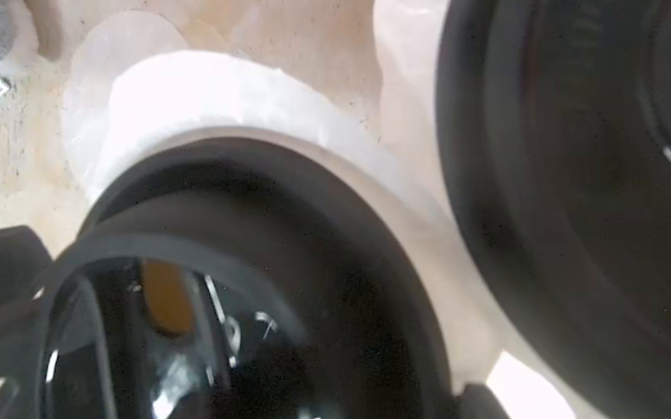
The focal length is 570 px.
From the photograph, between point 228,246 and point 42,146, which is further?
point 42,146

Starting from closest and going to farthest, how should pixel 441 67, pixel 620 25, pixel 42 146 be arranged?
pixel 620 25, pixel 441 67, pixel 42 146

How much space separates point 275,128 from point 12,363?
0.235ft

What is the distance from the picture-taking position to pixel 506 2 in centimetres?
7.0

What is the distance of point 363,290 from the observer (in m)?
0.093

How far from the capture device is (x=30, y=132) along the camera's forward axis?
0.383 metres

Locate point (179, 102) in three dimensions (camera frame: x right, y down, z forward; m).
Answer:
(-0.032, -0.021, 0.116)

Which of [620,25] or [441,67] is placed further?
[441,67]

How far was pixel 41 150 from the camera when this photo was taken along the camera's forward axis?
38.0cm

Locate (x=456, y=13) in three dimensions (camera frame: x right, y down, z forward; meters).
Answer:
(0.018, -0.028, 0.083)

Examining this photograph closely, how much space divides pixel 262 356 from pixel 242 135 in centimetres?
3.8

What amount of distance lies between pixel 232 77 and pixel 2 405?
0.256 ft

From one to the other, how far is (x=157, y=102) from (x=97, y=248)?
3.2cm

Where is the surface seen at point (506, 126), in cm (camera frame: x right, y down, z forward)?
(2.2, -1.0, 7.1)

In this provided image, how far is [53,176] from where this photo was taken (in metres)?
0.376

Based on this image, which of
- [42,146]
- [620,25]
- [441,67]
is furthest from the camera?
[42,146]

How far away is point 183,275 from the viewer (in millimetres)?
99

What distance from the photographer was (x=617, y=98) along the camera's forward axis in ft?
0.216

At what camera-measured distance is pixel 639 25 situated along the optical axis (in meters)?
0.064

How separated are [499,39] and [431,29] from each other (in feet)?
0.078

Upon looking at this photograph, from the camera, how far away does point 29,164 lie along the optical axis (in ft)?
1.266

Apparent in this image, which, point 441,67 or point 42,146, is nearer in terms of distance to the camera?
point 441,67

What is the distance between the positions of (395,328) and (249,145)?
38mm
